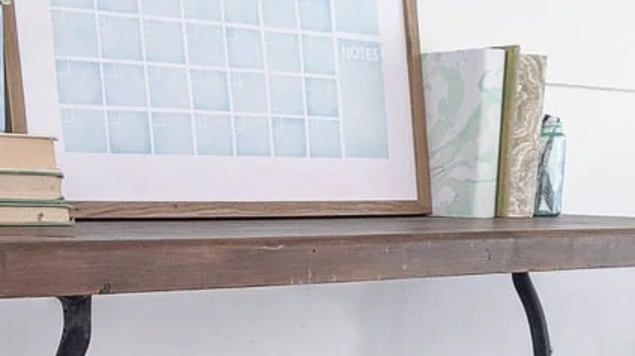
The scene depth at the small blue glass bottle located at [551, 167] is 2.08 m.
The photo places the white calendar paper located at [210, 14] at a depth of 1.98 m.
